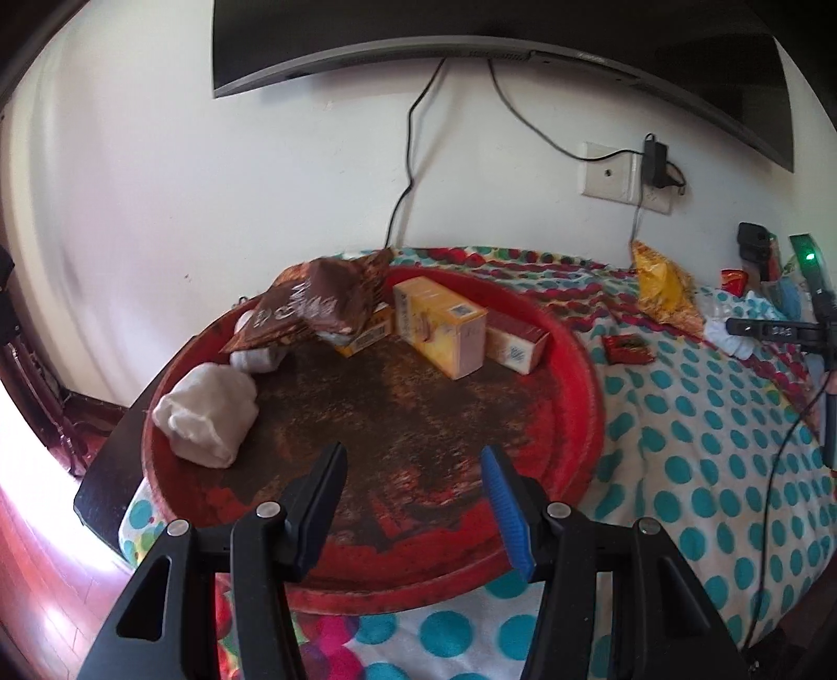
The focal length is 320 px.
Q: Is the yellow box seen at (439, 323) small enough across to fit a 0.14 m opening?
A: yes
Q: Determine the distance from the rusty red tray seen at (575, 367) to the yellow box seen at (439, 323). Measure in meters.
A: 0.105 m
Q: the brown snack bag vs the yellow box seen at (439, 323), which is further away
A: the yellow box
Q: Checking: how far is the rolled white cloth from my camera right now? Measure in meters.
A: 0.162 m
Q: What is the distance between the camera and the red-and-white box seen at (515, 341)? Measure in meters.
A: 0.240 m
